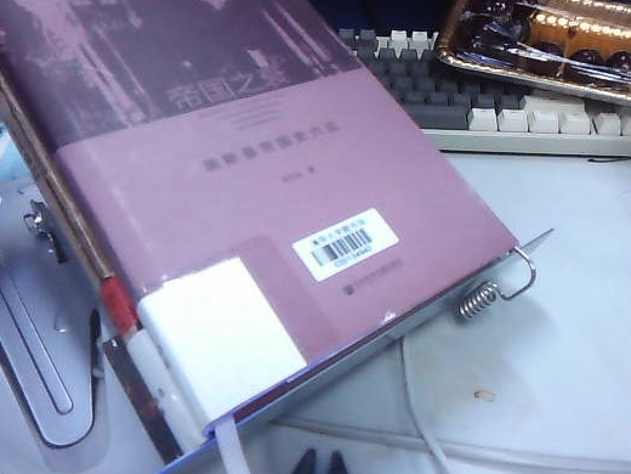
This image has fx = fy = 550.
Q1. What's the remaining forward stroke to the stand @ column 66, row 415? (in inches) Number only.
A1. 4.2

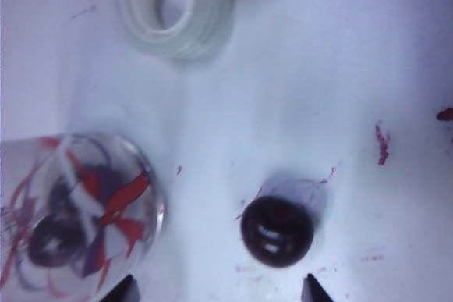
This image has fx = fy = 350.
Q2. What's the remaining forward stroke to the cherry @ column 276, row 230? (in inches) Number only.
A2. 1.2

